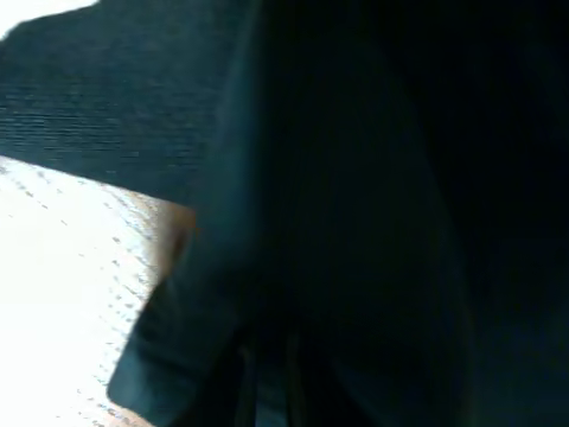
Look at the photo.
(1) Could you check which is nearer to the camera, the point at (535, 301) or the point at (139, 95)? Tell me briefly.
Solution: That would be the point at (139, 95).
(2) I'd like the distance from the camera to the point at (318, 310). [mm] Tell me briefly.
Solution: Approximately 102 mm.
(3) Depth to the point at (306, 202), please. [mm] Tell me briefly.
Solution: I'd say 98 mm.
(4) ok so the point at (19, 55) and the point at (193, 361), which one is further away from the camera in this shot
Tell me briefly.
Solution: I'd go with the point at (193, 361).
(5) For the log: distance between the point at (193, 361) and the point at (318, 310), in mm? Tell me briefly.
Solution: Approximately 35 mm.
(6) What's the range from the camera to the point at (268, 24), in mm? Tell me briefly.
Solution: It's 88 mm away.
